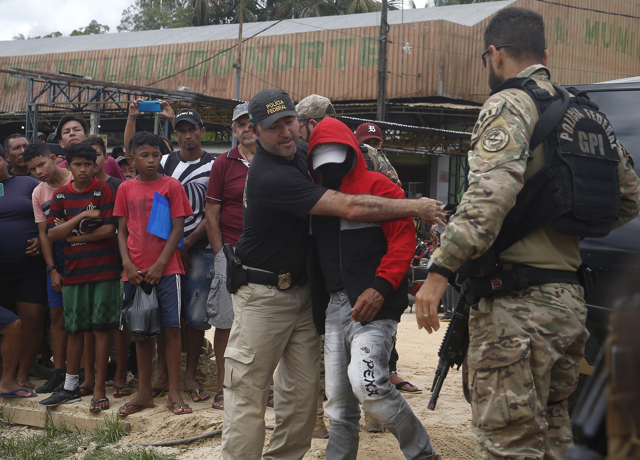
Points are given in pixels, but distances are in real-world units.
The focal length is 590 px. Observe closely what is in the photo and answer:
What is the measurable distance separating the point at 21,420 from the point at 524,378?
450 centimetres

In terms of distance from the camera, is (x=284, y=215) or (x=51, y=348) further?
(x=51, y=348)

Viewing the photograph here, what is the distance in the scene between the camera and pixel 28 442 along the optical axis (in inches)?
178

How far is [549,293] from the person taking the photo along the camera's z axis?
7.73ft

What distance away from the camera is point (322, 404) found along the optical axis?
13.7 ft

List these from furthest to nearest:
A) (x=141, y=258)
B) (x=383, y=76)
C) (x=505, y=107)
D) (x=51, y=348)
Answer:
(x=383, y=76) → (x=51, y=348) → (x=141, y=258) → (x=505, y=107)

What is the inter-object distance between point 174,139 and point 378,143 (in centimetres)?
2014

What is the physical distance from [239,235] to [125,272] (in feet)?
3.03

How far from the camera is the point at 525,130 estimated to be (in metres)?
2.33

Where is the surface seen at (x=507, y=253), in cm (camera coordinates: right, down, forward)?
(77, 10, 244)

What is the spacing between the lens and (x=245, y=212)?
334 cm

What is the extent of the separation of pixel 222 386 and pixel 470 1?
112 ft

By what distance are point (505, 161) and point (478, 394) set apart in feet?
3.06

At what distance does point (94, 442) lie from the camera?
4.34 meters

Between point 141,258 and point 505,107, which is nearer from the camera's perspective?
point 505,107

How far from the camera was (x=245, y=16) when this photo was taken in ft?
116

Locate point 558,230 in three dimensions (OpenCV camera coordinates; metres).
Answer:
(0.96, 0.00, 2.36)

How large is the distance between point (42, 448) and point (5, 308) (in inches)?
54.1

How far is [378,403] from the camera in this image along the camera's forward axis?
2.80 metres

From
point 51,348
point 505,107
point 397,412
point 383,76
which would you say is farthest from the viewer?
point 383,76

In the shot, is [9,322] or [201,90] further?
[201,90]

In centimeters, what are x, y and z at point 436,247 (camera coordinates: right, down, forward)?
(47, 7, 240)

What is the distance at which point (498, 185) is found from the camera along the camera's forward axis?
226 centimetres
